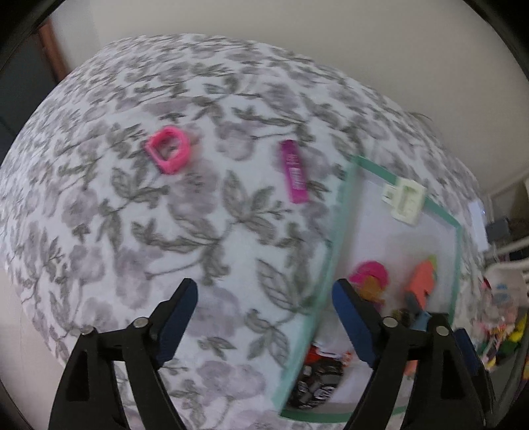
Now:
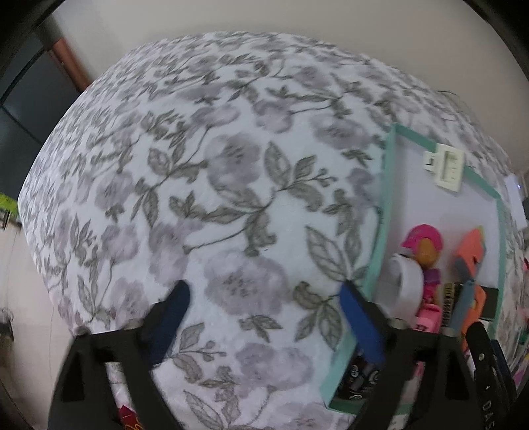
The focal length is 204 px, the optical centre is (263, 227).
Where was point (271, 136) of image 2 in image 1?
[230, 164]
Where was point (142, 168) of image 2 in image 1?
[106, 188]
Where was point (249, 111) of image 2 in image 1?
[212, 133]
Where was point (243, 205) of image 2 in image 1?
[200, 237]
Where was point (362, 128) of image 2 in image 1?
[323, 157]
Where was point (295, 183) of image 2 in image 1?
[250, 216]
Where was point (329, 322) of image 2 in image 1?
[277, 344]
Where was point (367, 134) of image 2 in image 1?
[328, 164]
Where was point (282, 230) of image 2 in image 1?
[236, 261]
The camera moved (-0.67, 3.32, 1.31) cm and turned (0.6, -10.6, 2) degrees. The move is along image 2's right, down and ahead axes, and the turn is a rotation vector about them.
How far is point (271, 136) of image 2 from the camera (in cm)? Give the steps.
Match in image 1: (230, 164)
Lens distortion: too large to triangulate
Estimated depth: about 21.1 cm
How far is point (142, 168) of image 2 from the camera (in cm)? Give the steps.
Match in image 1: (106, 188)
Lens distortion: too large to triangulate
Estimated depth: about 21.3 cm
